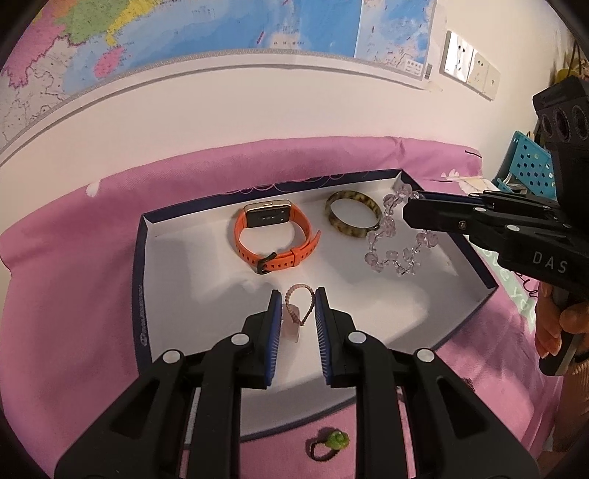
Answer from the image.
In the real world, how wide is the orange watch? (Unit: centimetres)
around 7 cm

If you measured from the camera, would the orange watch or the shallow white-lined tray be closer?
the shallow white-lined tray

